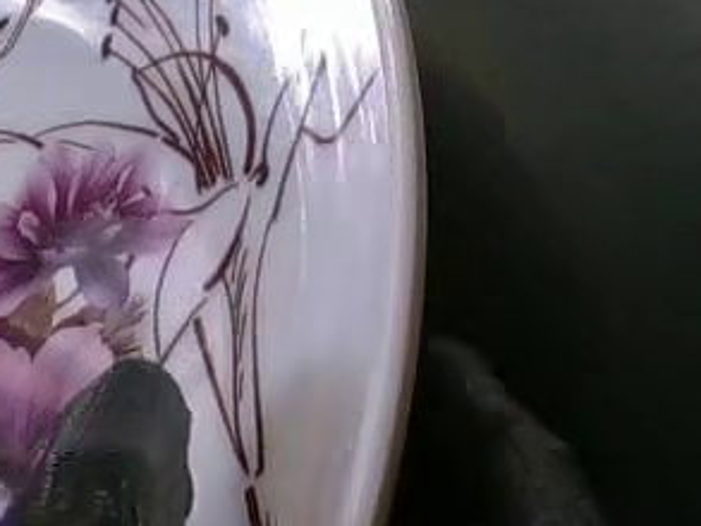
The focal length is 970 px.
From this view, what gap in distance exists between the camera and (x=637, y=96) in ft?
0.34

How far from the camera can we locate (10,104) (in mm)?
147

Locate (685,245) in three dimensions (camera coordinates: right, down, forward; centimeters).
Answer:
(3.1, -0.1, 9.7)

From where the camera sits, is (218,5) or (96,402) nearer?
(96,402)

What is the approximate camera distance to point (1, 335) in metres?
0.13

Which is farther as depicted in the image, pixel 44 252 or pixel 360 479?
pixel 44 252

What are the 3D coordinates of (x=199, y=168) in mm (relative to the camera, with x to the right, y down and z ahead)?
(-19, -12, 124)

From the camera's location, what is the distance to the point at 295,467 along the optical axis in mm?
97

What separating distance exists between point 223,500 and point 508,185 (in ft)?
0.15

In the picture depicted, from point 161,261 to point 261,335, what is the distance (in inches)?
0.88

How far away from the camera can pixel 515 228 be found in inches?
3.94

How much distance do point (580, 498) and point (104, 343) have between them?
0.07 m

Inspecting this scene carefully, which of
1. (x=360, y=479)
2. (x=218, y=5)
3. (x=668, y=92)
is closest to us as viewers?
(x=360, y=479)

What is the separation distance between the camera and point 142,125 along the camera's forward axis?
132 mm

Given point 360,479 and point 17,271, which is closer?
point 360,479

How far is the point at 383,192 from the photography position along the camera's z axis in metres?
0.10

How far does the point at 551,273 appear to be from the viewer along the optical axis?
0.10 meters

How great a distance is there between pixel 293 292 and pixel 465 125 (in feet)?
0.08

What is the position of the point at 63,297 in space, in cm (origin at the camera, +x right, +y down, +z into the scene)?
(-3.9, 0.5, 12.8)

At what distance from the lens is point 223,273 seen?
0.381ft

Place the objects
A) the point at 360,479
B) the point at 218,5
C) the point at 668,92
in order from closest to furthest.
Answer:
the point at 360,479
the point at 668,92
the point at 218,5

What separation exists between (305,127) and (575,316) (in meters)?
0.04
